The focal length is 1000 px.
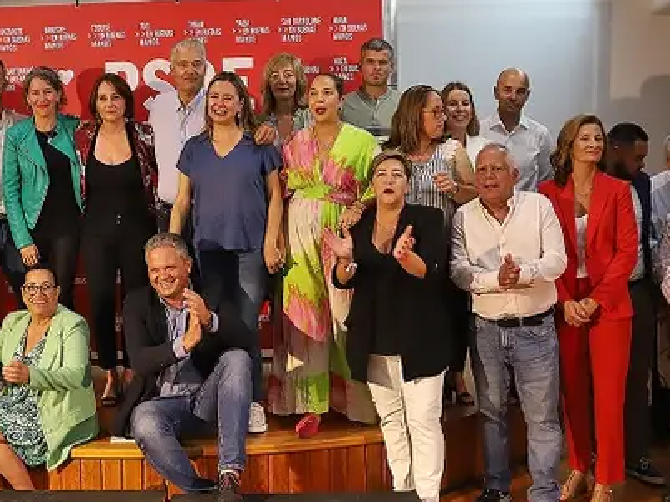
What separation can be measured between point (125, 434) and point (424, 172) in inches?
61.8

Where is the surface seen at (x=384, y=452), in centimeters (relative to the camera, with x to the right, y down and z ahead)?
(19, 82, 416)

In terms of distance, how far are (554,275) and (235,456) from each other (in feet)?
4.37

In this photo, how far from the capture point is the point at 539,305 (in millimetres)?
3881

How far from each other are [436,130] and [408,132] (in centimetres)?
11

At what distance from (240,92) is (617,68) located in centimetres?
345

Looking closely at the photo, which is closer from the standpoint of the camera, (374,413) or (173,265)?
(173,265)

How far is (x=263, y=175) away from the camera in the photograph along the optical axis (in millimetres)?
3951

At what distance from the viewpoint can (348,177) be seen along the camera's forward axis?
154 inches

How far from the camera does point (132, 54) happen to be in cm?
534

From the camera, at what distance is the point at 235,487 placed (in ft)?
11.0

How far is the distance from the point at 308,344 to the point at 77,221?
1114 mm

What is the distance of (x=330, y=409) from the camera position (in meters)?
4.39

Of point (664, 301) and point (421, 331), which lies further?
point (664, 301)

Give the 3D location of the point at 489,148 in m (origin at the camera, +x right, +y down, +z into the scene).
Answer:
(0.57, -0.38, 3.83)

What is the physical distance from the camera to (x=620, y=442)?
13.5 feet

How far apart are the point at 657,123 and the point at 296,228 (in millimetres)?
3481

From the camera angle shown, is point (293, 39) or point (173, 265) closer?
point (173, 265)

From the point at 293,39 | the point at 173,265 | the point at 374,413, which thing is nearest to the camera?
the point at 173,265

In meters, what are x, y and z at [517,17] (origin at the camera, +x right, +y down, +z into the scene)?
(1.15, -1.49, 6.54)

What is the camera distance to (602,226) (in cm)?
403

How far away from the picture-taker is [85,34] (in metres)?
5.29

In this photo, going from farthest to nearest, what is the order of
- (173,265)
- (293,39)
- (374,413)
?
(293,39)
(374,413)
(173,265)
